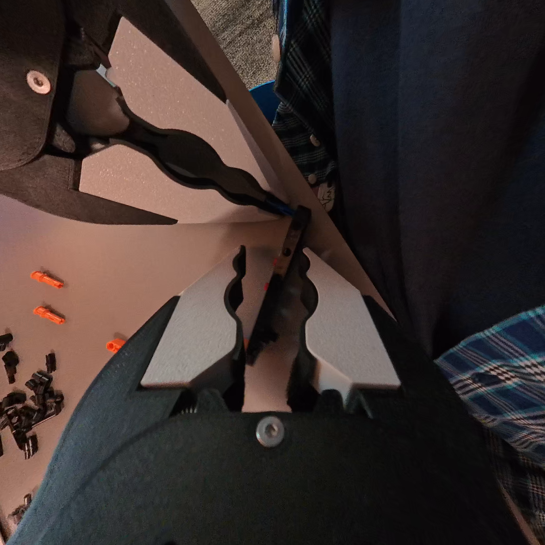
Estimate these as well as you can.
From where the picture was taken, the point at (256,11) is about 33.7 in away.
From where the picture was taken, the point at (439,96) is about 2.6 in away.
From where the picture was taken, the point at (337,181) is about 6.1 in away.
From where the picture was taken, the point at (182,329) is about 3.1 in away.
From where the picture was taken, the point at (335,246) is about 6.0 in away.
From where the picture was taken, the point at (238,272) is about 4.4 in away.
